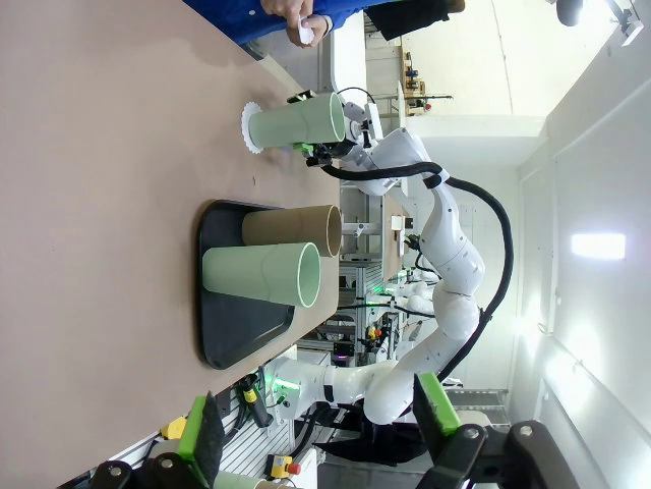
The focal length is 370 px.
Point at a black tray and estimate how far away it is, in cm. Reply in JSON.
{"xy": [236, 325], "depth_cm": 60.6}
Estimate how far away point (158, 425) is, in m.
0.422
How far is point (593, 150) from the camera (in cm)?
261.8
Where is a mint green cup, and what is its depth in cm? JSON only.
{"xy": [281, 274], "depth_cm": 43.5}
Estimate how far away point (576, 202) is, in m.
3.018
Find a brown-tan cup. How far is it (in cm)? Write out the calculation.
Pixel: (315, 224)
Edge pixels: (242, 230), (341, 230)
Apparent size = 341 − 242 = 99 px
Real size ≈ 16.3 cm
Depth = focal length × real size / apparent size = 370 × 16.3 / 99 = 60.9 cm
